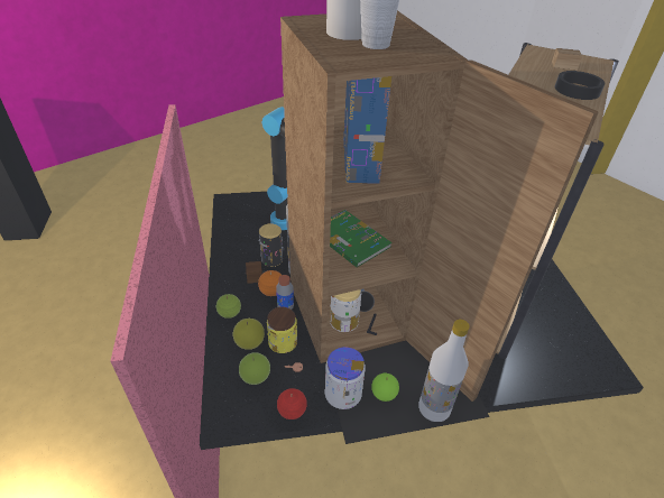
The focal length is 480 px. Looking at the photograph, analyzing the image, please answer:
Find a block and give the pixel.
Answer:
[566, 58]

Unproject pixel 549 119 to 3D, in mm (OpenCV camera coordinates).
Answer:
(321, -191, 710)

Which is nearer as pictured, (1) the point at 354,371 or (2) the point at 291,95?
(2) the point at 291,95

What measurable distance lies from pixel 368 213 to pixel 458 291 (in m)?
0.350

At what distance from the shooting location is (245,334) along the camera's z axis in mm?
1194

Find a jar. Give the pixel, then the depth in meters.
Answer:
(346, 311), 1.210 meters

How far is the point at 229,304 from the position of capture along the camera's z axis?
128.0cm

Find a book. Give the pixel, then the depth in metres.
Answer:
(356,239), 1.167 metres

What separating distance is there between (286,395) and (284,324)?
17.4 centimetres

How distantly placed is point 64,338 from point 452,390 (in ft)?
6.589

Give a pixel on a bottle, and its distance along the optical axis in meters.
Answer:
(285, 292), 1.291 meters

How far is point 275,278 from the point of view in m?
1.344

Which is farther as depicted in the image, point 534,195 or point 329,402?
point 329,402

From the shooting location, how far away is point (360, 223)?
1213 mm

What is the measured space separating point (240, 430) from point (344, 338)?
0.346 metres

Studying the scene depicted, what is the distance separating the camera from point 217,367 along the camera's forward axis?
3.929 feet

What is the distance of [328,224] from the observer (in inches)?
36.26

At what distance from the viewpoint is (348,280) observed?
1078mm

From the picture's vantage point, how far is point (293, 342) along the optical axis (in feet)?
4.005

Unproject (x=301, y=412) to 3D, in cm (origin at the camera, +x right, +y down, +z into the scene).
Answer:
(-6.9, 36.5, 107.0)

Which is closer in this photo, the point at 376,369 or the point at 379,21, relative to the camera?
the point at 379,21
